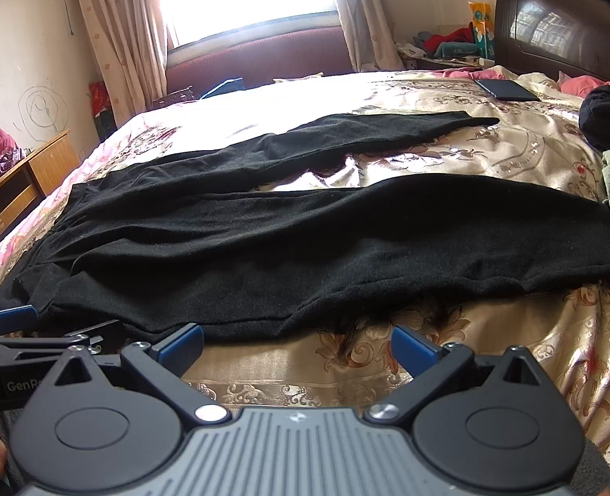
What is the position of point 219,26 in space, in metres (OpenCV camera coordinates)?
(-0.697, -1.858, 1.868)

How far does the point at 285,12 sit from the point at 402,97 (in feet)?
6.496

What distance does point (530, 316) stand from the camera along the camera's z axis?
16.4 centimetres

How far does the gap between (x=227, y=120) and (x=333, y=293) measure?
670 mm

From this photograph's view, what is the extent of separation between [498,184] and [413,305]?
6.47 inches

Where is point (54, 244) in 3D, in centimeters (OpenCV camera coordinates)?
(-36.1, -0.8, 31.0)

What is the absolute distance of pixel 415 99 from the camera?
2.012 ft

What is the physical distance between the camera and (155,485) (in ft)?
0.101

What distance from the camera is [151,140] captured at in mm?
763

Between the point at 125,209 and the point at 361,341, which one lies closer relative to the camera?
the point at 361,341

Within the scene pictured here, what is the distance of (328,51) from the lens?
5.881ft

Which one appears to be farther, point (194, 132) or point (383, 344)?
point (194, 132)

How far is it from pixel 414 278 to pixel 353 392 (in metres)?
0.087

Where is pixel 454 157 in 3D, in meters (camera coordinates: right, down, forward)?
(0.209, -0.127, 0.360)

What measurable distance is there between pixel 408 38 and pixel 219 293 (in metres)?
2.328

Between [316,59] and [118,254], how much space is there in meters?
2.116

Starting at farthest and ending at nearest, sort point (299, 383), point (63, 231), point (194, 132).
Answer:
point (194, 132), point (63, 231), point (299, 383)

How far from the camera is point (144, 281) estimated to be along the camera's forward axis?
24.2 centimetres

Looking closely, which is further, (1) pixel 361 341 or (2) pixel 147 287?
(2) pixel 147 287

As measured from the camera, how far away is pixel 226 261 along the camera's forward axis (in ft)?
0.826

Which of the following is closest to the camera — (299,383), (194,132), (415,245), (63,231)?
(299,383)

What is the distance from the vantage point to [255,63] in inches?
72.19

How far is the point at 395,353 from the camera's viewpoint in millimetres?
120
